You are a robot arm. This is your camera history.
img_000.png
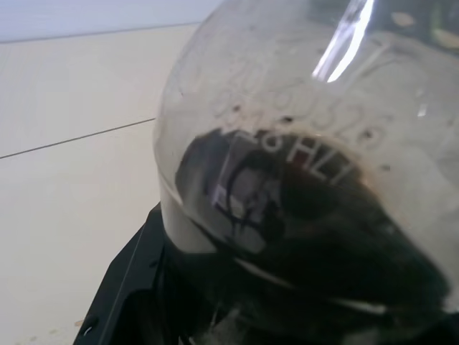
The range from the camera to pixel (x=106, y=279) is 6.5 cm.
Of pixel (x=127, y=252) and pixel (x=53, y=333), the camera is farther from pixel (x=53, y=333).
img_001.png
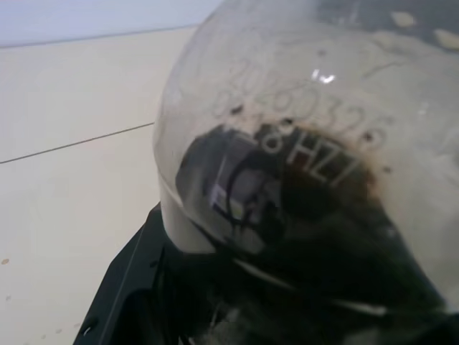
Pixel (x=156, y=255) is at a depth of 7.0 cm.
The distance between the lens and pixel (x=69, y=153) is 24.5 cm.
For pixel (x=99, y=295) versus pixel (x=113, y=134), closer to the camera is pixel (x=99, y=295).
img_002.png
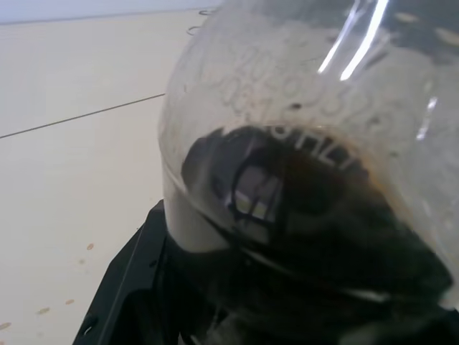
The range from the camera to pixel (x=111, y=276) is 6.5 cm.
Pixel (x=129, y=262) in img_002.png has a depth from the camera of 6.7 cm.
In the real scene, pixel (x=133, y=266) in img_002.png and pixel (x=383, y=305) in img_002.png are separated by 6.3 cm, point to point.
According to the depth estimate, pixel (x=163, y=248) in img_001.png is 7.1 cm from the camera.
